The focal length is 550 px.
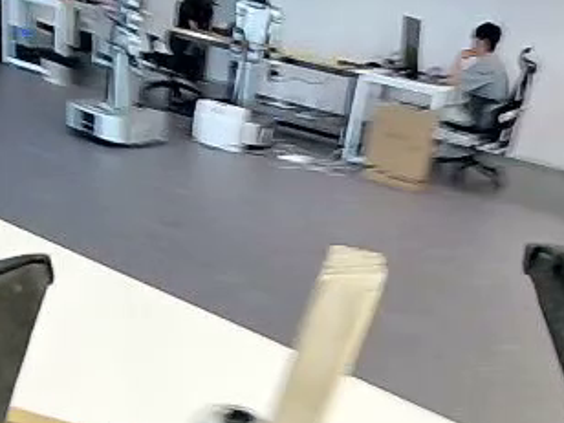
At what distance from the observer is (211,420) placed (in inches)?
15.91

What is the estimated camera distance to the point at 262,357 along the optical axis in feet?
1.541

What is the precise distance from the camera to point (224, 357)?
0.465 m

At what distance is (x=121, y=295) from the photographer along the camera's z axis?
1.717ft

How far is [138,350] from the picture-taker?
1.504 ft

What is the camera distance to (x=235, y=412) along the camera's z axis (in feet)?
1.351

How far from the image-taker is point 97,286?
0.534 m

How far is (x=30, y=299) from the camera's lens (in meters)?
0.093

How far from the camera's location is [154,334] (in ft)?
1.575
